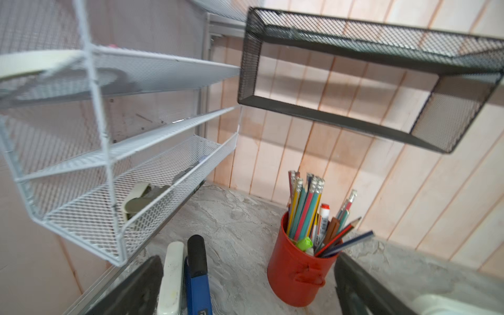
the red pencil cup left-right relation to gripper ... right
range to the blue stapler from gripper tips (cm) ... 19.9
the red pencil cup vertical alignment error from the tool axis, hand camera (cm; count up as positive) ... -15.1
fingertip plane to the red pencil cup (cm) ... 9.1
